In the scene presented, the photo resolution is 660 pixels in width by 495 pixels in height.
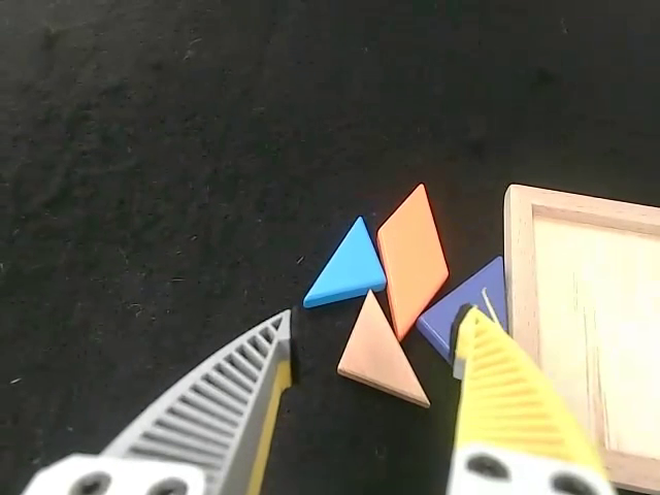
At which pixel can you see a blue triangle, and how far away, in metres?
(349, 272), 0.187 metres

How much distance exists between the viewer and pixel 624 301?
19.1 centimetres

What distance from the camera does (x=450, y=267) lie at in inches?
7.93

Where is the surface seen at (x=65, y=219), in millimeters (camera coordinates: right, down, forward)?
(-111, -10, 207)

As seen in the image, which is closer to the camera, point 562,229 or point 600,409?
point 600,409

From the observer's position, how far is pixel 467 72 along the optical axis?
0.261m

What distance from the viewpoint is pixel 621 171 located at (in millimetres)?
230

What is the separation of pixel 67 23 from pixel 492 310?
0.276 m

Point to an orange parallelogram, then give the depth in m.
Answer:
[414, 259], 0.191 m

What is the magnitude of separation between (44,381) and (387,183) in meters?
0.162

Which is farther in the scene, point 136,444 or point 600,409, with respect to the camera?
point 600,409

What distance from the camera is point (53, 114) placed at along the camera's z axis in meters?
0.237

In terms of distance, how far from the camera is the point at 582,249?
0.202 metres

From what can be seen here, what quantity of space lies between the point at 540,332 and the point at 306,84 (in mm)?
168

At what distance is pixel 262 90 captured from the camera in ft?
0.823

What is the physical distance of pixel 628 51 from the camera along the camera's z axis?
0.901 ft

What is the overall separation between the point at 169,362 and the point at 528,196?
0.166 meters

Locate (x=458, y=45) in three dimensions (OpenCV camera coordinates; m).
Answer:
(0.080, -0.113, 0.272)

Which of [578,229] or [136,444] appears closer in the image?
[136,444]

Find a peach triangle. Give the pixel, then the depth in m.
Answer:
[378,356], 0.172 m

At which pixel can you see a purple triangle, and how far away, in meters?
[472, 288], 0.186 meters
